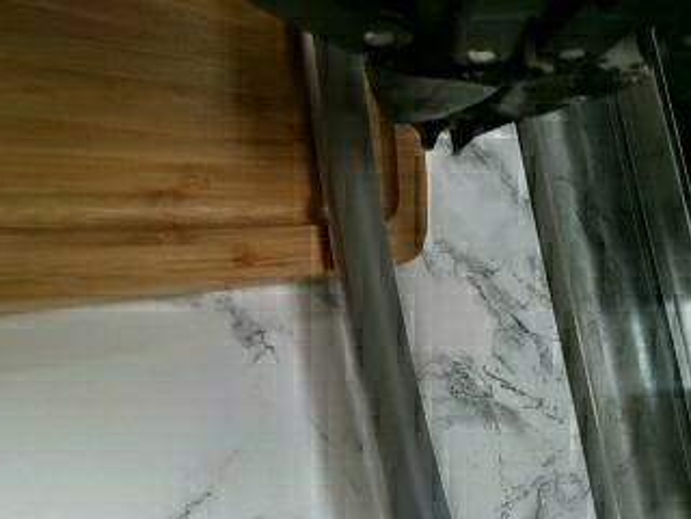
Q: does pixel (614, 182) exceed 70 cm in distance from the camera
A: no
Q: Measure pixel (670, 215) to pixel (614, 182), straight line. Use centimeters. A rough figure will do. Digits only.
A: 3
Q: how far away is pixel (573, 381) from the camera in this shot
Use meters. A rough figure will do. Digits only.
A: 0.31
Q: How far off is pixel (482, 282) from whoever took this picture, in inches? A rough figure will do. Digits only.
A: 11
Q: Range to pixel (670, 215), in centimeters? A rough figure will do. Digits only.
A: 31
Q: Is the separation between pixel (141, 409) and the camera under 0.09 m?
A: no
